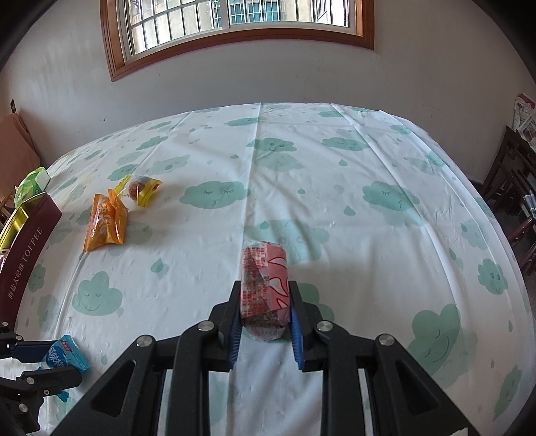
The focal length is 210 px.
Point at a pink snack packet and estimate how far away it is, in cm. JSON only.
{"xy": [265, 300], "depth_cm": 9.4}
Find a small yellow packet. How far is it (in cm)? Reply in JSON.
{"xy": [138, 188], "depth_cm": 19.1}
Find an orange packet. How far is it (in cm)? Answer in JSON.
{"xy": [107, 226], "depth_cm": 15.1}
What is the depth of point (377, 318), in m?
0.11
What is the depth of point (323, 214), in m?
0.17
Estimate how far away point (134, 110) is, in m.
0.95
